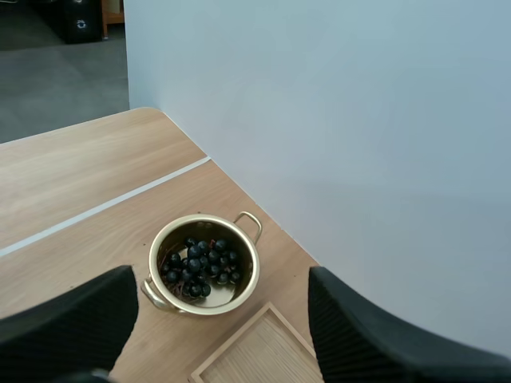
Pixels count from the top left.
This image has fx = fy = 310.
**camera frame is x forward, y right, z down. where is the grapes, in mm?**
(465, -87, 107)

